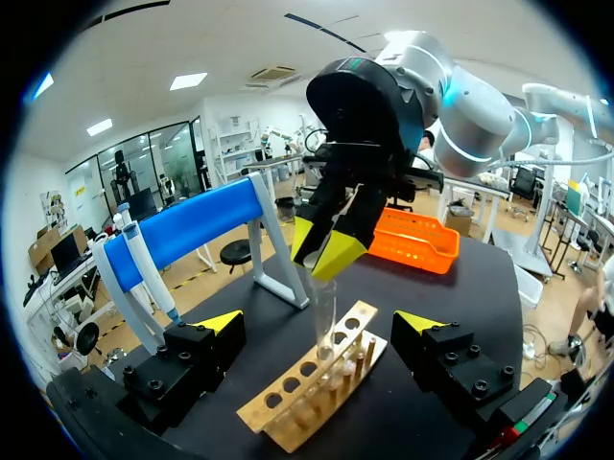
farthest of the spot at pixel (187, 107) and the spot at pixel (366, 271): The spot at pixel (187, 107)
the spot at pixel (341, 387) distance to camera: 23.7 cm
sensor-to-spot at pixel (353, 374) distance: 25.4 cm
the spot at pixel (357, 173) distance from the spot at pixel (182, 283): 214.2 cm
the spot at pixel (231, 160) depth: 408.2 cm
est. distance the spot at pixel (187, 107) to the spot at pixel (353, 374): 590.9 cm
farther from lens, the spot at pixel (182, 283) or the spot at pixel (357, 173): The spot at pixel (182, 283)
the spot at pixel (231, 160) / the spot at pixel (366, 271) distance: 453.2 cm
